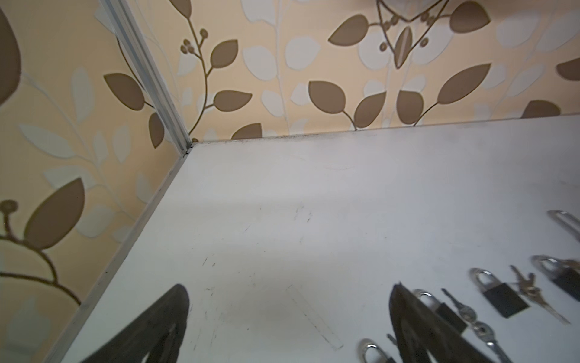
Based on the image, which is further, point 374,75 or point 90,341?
point 374,75

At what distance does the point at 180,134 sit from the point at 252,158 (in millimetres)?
254

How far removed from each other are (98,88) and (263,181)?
1.185 feet

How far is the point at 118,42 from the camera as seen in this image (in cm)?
43.9

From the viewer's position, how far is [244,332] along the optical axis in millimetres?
254

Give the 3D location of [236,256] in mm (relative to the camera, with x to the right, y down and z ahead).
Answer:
(-87, 113, 329)

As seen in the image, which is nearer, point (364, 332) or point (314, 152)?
point (364, 332)

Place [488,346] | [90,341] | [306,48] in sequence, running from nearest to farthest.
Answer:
[488,346] < [90,341] < [306,48]

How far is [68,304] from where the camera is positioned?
32.5 cm

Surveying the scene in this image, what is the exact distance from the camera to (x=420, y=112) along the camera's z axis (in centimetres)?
55.1

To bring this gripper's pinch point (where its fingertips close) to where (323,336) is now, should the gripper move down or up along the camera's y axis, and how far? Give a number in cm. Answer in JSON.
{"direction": "down", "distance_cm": 12.4}

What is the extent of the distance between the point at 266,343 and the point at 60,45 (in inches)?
21.01

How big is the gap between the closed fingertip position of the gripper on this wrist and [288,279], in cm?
21.7

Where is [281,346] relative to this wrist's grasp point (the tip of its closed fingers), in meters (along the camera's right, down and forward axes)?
(-0.009, 0.133, 0.147)

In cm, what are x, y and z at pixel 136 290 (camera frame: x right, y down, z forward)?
(-23.2, 15.4, 30.6)

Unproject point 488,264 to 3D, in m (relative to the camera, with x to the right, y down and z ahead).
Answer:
(0.278, 0.108, 0.282)

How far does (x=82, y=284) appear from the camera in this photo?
0.34 meters

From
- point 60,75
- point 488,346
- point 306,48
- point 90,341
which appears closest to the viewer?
point 488,346

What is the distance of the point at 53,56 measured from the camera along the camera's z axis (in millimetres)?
323

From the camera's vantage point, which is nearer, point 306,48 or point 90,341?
point 90,341

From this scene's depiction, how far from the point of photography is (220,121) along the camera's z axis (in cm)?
58.8

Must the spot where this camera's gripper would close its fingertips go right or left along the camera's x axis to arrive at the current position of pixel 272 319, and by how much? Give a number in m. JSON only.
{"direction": "left", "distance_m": 0.021}

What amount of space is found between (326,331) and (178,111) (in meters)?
0.60

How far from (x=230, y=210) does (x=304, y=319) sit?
0.22m

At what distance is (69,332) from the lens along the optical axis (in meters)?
0.30

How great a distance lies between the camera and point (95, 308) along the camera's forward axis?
0.960ft

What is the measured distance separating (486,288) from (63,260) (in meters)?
0.62
